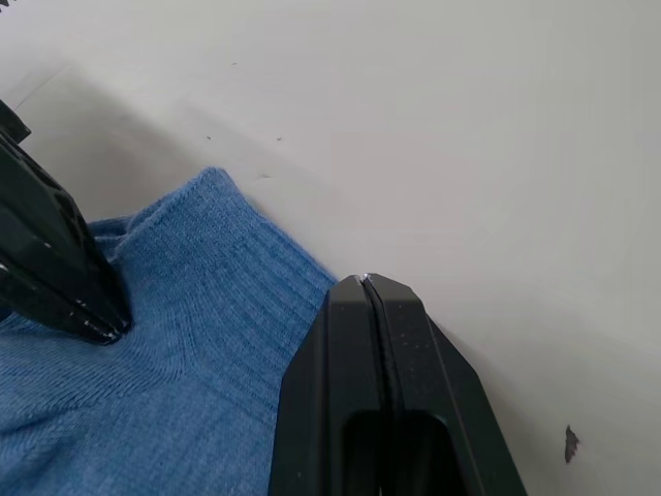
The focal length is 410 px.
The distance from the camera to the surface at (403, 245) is 11 cm.
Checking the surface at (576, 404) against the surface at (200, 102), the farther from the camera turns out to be the surface at (200, 102).
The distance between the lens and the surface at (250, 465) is 8 cm.
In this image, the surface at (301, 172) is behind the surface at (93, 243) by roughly 3 cm.
